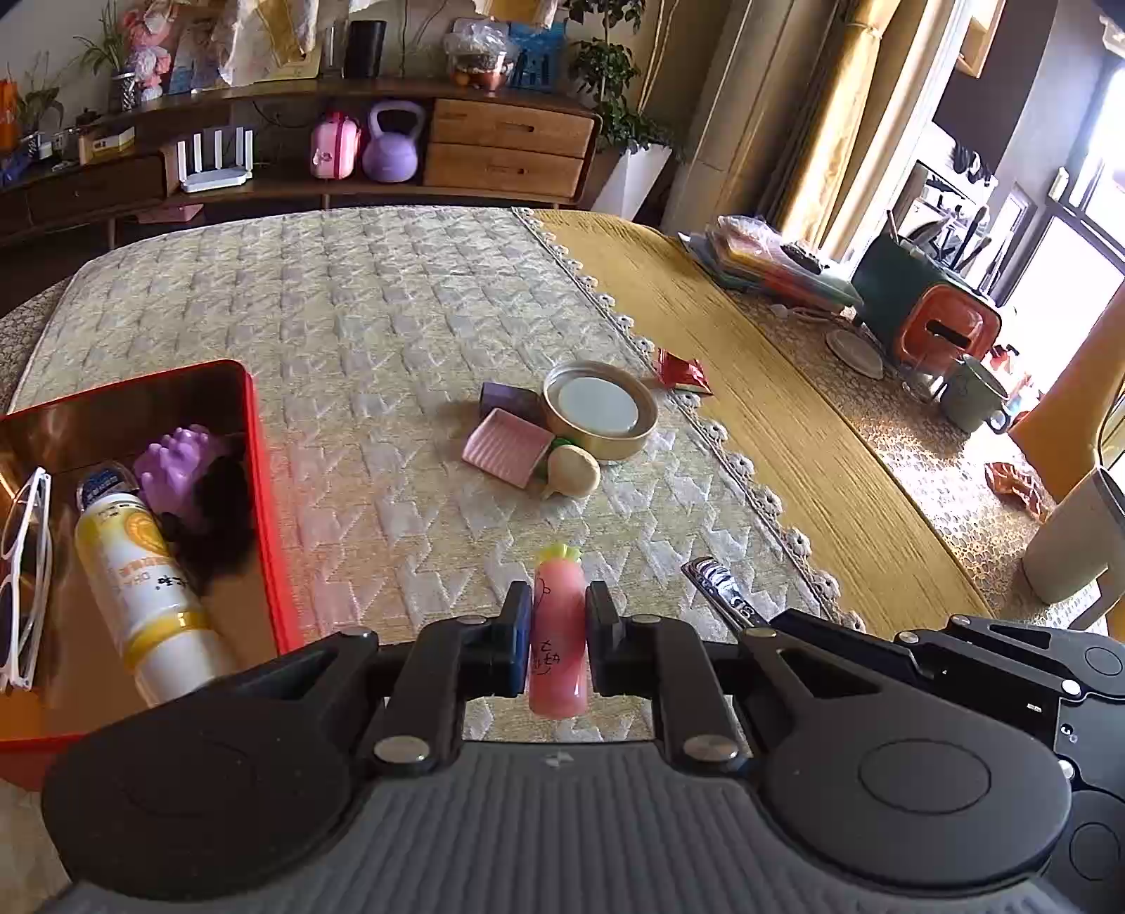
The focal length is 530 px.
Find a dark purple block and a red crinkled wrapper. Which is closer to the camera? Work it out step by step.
Dark purple block: pixel (508, 401), depth ≈ 32.6 cm
Red crinkled wrapper: pixel (680, 373), depth ≈ 39.0 cm
Compare the depths: 32.6 < 39.0
Answer: dark purple block
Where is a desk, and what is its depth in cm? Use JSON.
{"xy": [809, 436], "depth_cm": 41.0}
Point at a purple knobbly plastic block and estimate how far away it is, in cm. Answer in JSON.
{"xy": [180, 465], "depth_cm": 19.4}
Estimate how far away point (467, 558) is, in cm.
26.2
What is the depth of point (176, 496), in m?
0.190
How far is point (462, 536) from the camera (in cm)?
27.0
